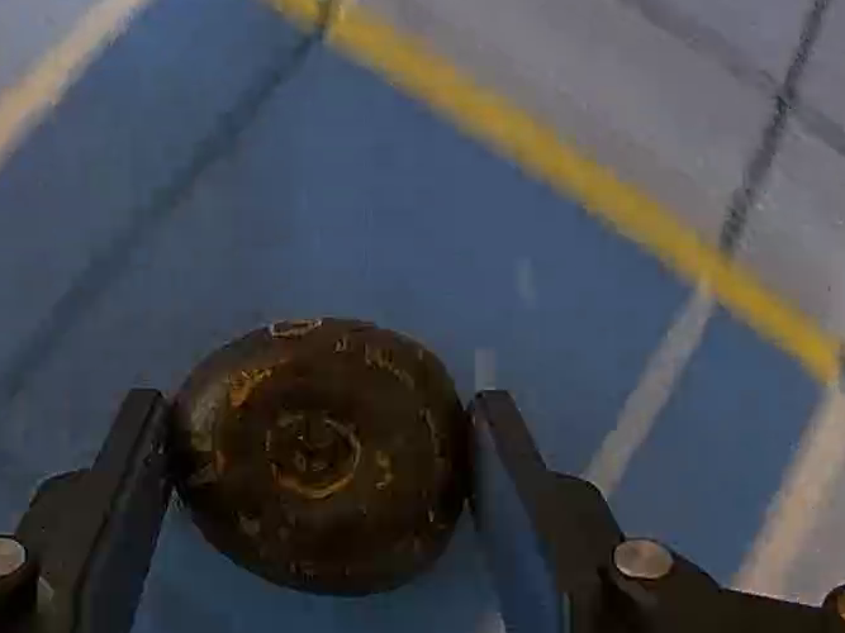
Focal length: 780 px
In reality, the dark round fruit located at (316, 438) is 4 centimetres wide.
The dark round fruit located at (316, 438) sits 11 centimetres from the camera.
